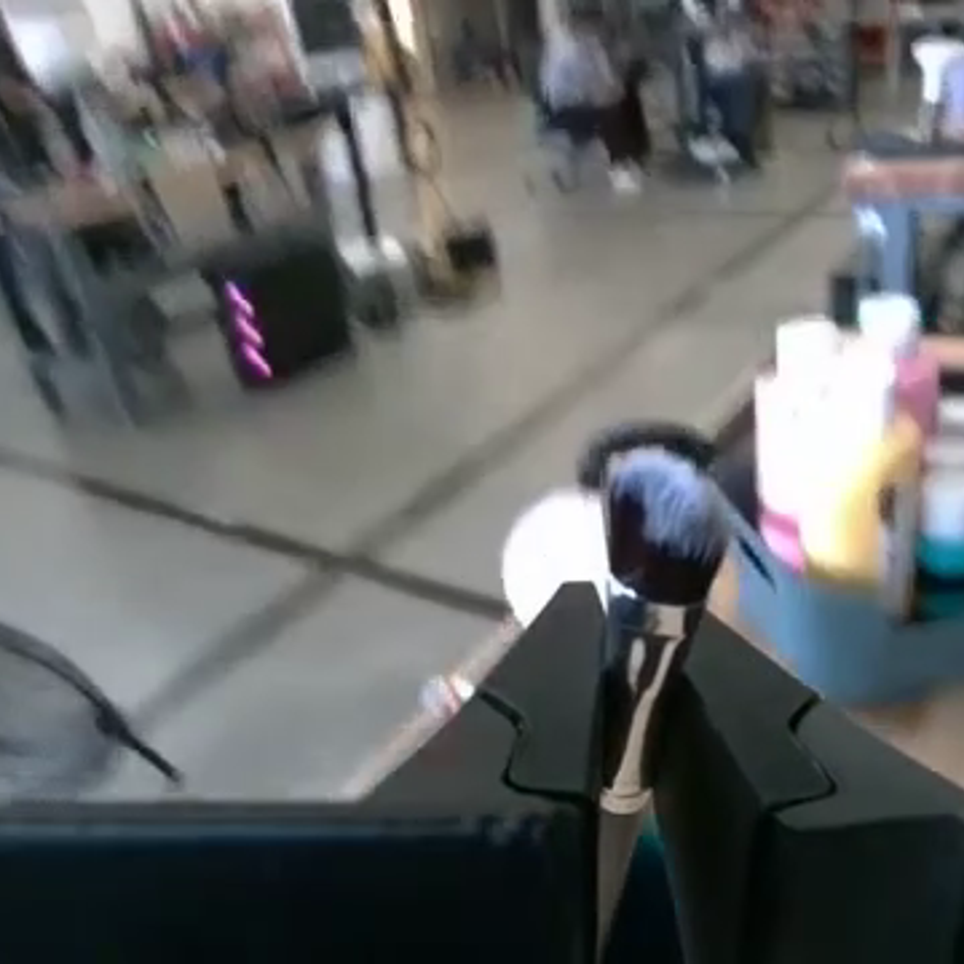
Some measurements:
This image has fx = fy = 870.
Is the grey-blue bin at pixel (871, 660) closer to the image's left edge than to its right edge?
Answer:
no
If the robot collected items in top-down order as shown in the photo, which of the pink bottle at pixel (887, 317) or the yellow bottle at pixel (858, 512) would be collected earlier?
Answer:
the pink bottle
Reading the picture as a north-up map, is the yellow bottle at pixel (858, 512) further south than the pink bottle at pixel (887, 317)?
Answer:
yes
